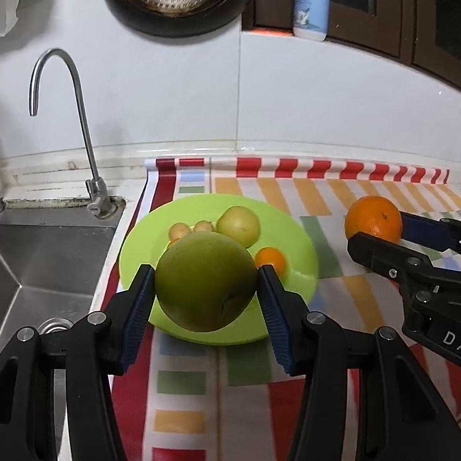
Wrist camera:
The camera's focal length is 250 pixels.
Taking max over x of the image's centre point and the lime-green plate at (x=145, y=244), which would be picked, the object or the centre?
the centre
To put a marker next to the large green fruit at (x=205, y=279) on the side nearest the soap bottle at (x=306, y=23), should it go on the right or left of the large green fruit at (x=205, y=279) in the photo?
right
If the lime-green plate at (x=145, y=244) were pushed sideways toward the image's nearest edge, would it go right or left?
left
